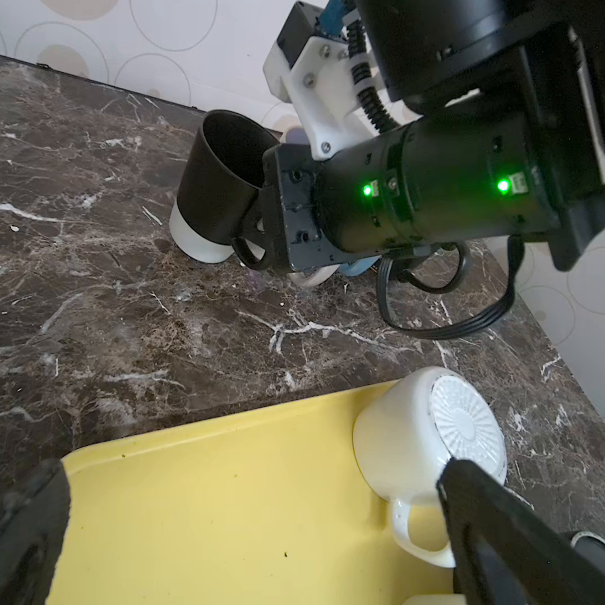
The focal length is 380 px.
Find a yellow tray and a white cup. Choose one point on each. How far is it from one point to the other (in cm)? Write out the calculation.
Yellow tray: pixel (234, 508), depth ≈ 26.6 cm
White cup: pixel (428, 424), depth ≈ 26.9 cm
Difference in the image plane ≈ 14.9 cm
Depth difference = 26.9 - 26.6 = 0.3 cm
Distance = √(difference in the image plane² + depth difference²) = √(14.9² + 0.3²) = 14.9 cm
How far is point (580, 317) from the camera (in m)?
0.65
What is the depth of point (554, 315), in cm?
67.6
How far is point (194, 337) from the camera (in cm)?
32.9
